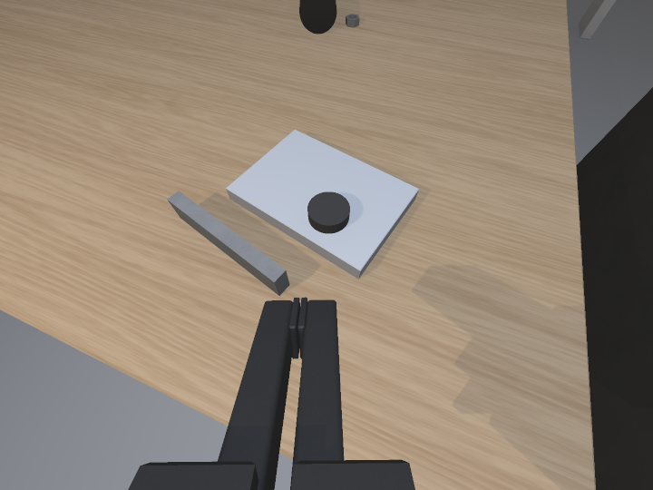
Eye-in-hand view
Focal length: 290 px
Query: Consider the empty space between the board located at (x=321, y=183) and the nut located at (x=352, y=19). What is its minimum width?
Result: 22.5 cm
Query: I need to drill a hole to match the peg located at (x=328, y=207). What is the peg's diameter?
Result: 2.8 cm
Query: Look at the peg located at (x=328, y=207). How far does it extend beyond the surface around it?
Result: 1.0 cm
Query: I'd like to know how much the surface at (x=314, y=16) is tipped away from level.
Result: 90°
